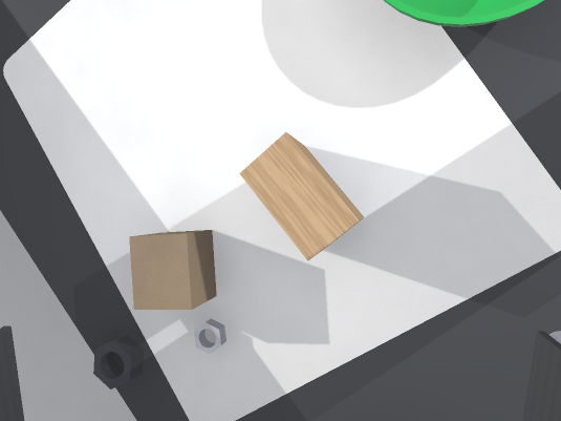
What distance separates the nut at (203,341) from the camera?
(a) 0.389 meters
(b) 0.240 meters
(b)
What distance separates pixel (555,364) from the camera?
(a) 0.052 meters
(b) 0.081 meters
(b)
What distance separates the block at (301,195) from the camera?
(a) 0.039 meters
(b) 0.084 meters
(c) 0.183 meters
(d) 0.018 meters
(c)
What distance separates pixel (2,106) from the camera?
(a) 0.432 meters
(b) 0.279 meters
(b)
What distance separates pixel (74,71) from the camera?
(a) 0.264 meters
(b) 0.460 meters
(a)
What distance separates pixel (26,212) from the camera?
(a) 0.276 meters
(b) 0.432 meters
(a)
